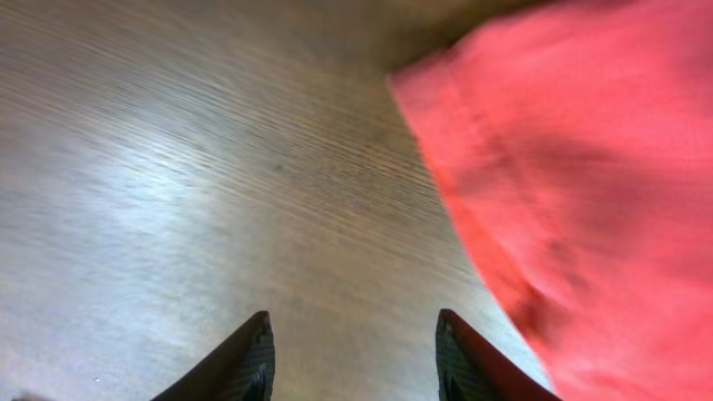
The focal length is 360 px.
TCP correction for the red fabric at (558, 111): 62 mm to the right and 49 mm up.
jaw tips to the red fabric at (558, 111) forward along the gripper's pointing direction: 39 mm.
